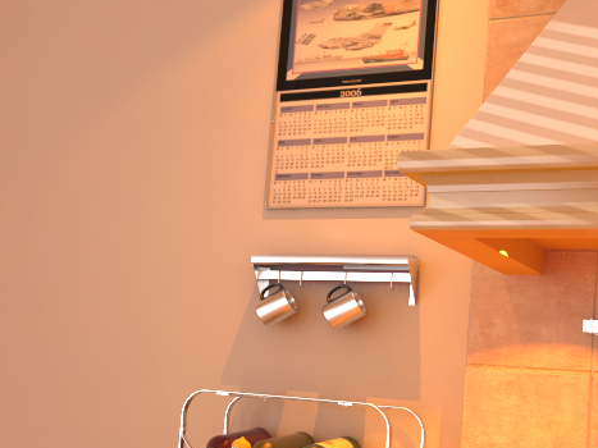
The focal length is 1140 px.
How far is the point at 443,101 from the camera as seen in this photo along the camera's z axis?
2695 millimetres

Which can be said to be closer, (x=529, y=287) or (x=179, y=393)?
(x=529, y=287)

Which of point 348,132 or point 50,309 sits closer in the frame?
point 348,132

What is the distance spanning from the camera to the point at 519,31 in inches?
97.8

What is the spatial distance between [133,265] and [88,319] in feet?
0.65

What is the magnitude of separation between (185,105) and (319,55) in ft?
1.32

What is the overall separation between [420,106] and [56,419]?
4.19ft

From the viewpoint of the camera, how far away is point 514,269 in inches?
90.9

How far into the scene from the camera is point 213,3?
3043 millimetres

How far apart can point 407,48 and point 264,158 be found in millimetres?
445

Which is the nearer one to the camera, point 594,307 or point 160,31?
point 594,307

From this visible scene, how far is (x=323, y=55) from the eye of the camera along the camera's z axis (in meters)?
2.86

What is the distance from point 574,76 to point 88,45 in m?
1.65

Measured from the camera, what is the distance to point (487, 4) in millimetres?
2691

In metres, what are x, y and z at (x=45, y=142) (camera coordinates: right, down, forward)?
(-0.73, -0.23, 3.22)

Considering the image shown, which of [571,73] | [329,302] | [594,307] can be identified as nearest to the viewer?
[571,73]

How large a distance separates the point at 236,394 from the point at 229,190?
1.99ft

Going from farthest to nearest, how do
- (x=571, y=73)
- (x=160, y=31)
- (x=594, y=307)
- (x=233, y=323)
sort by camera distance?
1. (x=160, y=31)
2. (x=233, y=323)
3. (x=594, y=307)
4. (x=571, y=73)

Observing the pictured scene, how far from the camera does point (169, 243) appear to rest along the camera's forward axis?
9.74 ft

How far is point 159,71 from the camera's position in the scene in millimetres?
3084

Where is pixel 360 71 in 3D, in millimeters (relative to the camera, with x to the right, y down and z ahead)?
(147, -370, 2804)

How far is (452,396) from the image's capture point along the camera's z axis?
8.38ft

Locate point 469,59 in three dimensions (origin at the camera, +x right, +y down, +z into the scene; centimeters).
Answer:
(39, -38, 269)
